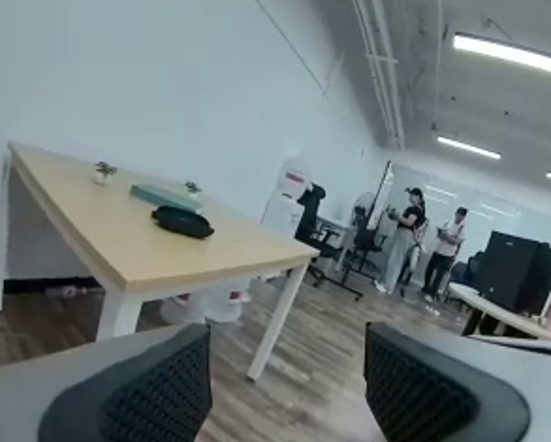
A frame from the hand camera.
- Compared with the surface at (194, 162), is the surface at (333, 284) farther from the camera? (yes/no)
- yes
- How much distance separates the camera from the surface at (501, 8)? Answer in a sentence.
- It's roughly 6.8 feet from the lens.
- From this vantage point, how far off is the surface at (224, 281)? Tell me briefly.
- Close to 2.4 feet.
- need distance the surface at (333, 284) to the surface at (194, 162)
Tell me briefly.
- 8.6 feet
- Checking: how far is the surface at (531, 179) from my camera right now? Answer in a sentence.
- That's 15.5 feet.
- Depth-wise, which is further back, the surface at (264, 284) or the surface at (536, 194)? Answer in a sentence.
- The surface at (536, 194) is the more distant one.
